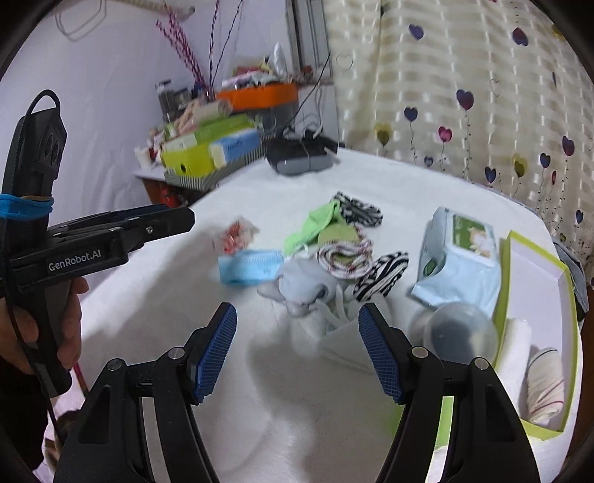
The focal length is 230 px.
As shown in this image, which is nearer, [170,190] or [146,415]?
[146,415]

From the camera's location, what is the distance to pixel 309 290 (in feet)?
0.67

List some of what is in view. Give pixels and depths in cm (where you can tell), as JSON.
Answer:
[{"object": "rolled sock", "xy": [546, 382]}, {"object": "clear dome", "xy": [456, 330]}, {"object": "folded white tissue", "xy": [345, 343], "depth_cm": 20.3}, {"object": "green-rimmed box", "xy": [572, 334]}]

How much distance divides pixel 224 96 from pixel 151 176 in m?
0.43

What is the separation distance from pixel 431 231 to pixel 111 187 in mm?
1227

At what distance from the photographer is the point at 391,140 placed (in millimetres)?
599

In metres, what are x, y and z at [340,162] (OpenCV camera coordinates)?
(0.111, -0.211, 0.523)

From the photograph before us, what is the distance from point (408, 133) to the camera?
1.841 feet

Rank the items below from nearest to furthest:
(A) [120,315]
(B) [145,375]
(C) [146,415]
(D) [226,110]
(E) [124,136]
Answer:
(B) [145,375] < (C) [146,415] < (A) [120,315] < (D) [226,110] < (E) [124,136]

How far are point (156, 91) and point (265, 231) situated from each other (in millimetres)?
1063

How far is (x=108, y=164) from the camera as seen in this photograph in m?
0.75

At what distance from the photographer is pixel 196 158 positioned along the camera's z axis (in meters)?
0.54

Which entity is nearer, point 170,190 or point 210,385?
point 210,385

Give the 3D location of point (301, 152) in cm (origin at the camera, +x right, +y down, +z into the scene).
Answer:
(1.3, -21.1, 46.6)

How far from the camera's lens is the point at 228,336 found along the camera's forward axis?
9.9 cm

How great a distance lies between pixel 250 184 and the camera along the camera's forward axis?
1.590 feet

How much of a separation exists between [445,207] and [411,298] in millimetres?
237

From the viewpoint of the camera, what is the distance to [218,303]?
0.26 meters
